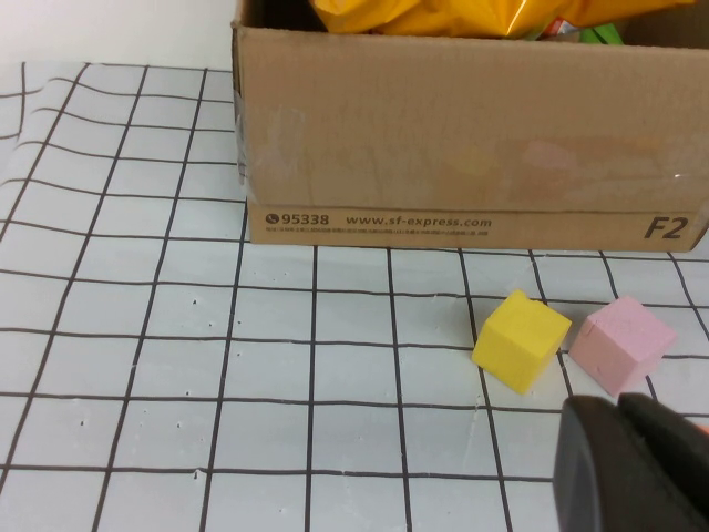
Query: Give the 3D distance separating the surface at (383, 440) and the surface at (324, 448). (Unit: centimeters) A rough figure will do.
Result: ~3 centimeters
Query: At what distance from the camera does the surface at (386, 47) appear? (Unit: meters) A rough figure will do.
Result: About 0.34 meters from the camera.
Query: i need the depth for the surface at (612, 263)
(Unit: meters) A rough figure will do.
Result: About 0.47 meters.
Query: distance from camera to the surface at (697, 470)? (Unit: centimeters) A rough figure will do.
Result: Looks like 9 centimeters.
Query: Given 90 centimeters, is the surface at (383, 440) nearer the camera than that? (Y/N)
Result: Y
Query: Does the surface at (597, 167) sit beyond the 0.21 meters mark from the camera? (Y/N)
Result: Y
